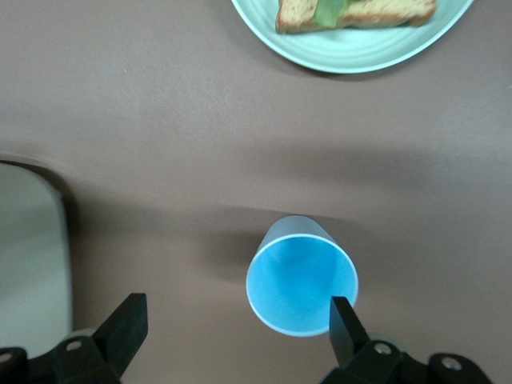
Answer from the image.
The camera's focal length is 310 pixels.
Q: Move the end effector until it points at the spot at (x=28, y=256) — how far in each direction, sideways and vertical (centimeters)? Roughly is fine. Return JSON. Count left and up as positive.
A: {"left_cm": 17, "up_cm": 1}
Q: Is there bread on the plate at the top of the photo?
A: Yes, there is bread on the plate.
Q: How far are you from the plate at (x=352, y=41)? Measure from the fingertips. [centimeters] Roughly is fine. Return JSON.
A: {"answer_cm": 22}
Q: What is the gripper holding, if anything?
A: Nothing
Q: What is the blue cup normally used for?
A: Holding drinks
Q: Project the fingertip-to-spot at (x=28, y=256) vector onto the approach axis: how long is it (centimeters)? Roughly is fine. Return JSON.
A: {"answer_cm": 8}
